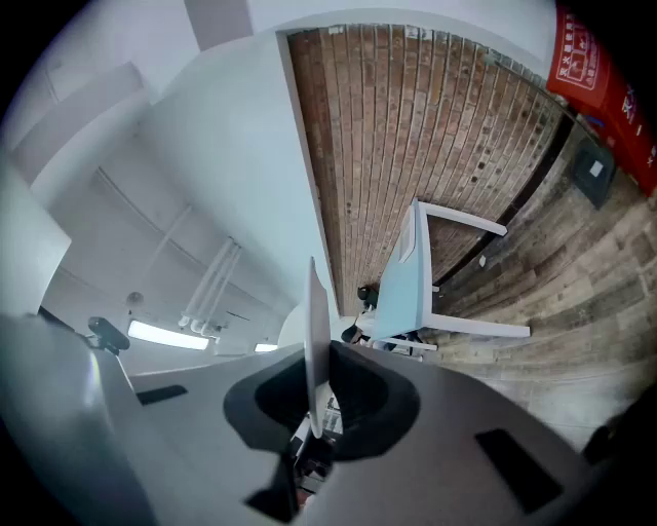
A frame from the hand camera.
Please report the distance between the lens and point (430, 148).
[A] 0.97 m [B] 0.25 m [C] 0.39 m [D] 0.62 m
[D] 0.62 m
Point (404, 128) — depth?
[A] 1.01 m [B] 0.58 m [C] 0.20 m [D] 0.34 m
[B] 0.58 m
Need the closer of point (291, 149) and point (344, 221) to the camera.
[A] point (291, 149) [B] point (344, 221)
[A] point (291, 149)
